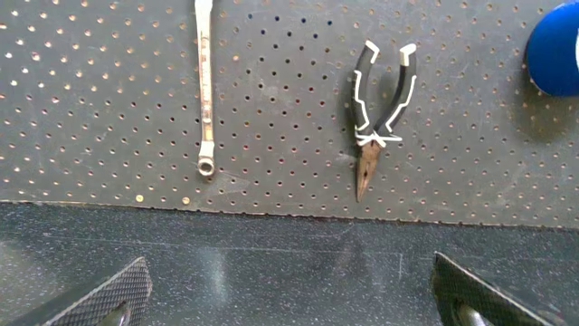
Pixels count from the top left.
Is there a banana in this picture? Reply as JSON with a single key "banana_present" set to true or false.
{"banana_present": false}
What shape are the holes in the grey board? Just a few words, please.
Small and round
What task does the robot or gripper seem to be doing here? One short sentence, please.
It seems to be handling hand tools at a pegboard, perhaps to pick one up or hang one.
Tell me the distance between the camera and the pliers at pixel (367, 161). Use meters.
0.313 m
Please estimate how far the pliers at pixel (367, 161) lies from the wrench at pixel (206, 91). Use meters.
0.181 m
